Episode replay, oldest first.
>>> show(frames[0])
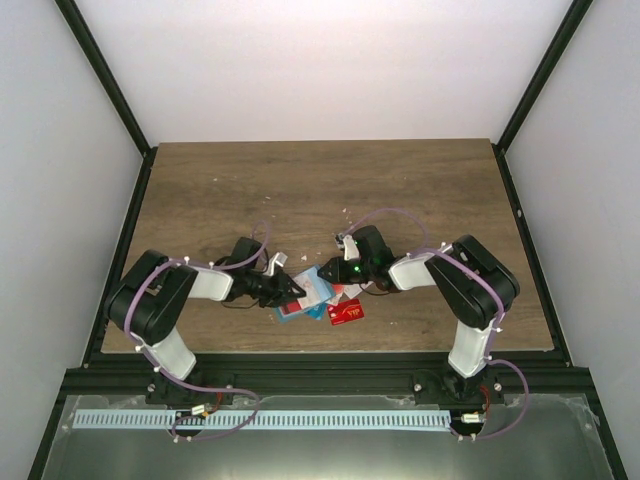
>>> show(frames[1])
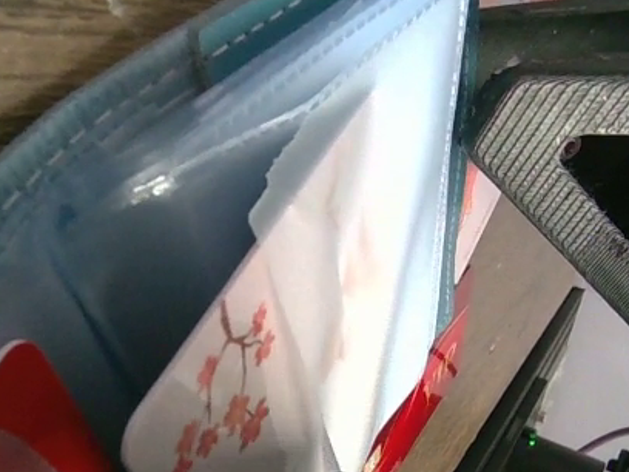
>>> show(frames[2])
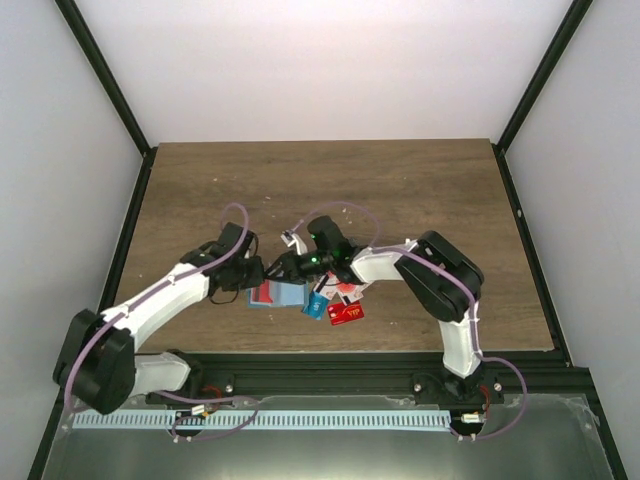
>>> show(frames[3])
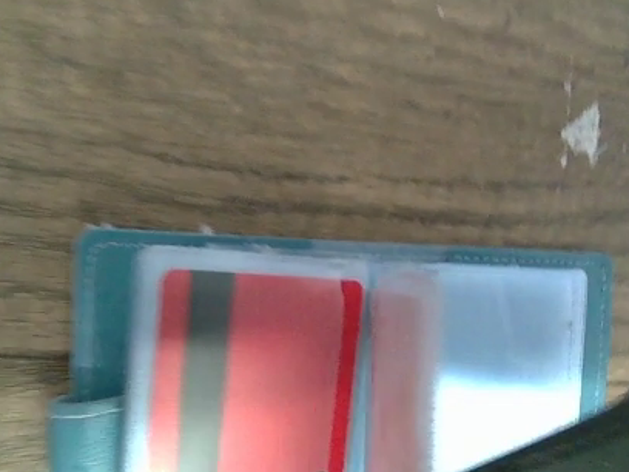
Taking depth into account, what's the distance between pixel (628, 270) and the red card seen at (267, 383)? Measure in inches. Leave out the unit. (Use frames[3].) 5.1
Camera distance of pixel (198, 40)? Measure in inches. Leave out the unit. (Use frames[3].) 6.1
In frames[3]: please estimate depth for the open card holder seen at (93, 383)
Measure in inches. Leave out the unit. 5.6
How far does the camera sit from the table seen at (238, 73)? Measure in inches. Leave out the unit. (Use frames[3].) 6.3
